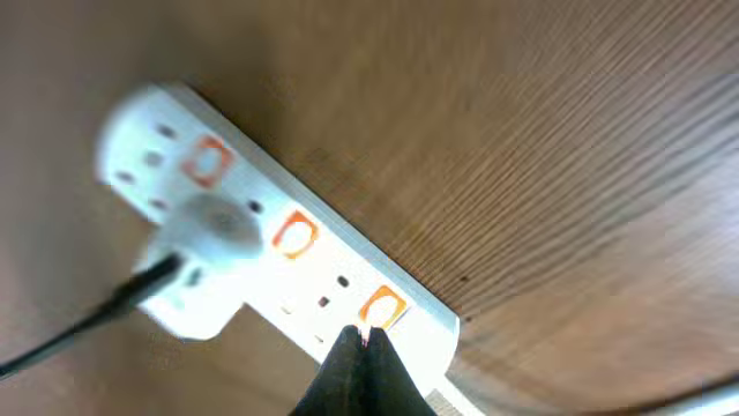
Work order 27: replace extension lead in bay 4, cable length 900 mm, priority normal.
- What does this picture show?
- It shows a white power strip with a plug in it on a brown wooden-looking surface, with a dark gripper tip at the bottom of the view.
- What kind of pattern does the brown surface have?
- It has a wood-like grain with dark streaks running across it.
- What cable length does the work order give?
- The work order gives a cable length of 900 mm.
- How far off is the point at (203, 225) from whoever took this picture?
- Roughly 0.153 m from the viewpoint.
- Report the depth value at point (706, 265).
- Somewhere near 0.156 m.
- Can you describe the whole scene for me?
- A white power strip with orange-framed switches lies diagonally on a brown wood-grain surface. A white plug with a dark cable is in one of its sockets, and a dark, pointed gripper tip shows at the bottom edge. The right side of the view is blurry, with a bright glare.
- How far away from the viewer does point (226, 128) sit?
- Roughly 0.184 m.
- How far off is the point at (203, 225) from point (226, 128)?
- ~0.056 m
